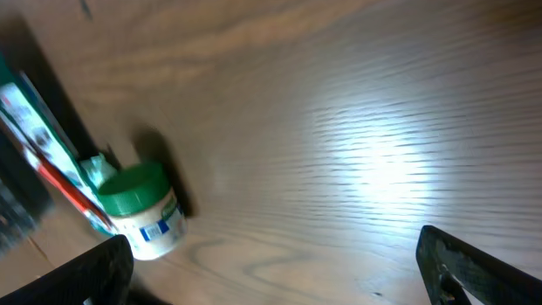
If I'm looking through this camera, how far away is the spot at pixel (82,246)?
A: 25 inches
B: 5 inches
C: 11 inches
A

Please tell me the depth of the spot at pixel (505,233) as seen from the camera.
A: 25 inches
B: 6 inches
C: 13 inches
D: 3 inches
B

What's the distance from my viewpoint to the spot at pixel (247,170)?
A: 5 inches
B: 20 inches
C: 2 inches
D: 10 inches
D

What's the spatial distance between the spot at pixel (480,125) and the spot at pixel (505,233)?
A: 3 inches
B: 2 inches
C: 5 inches
A

I want to know how far the spot at pixel (365,212) is from the camera.
A: 4 inches
B: 15 inches
C: 27 inches
D: 8 inches
D

distance from camera to the spot at pixel (480,125)?
A: 3 inches
B: 6 inches
C: 2 inches
D: 9 inches
B

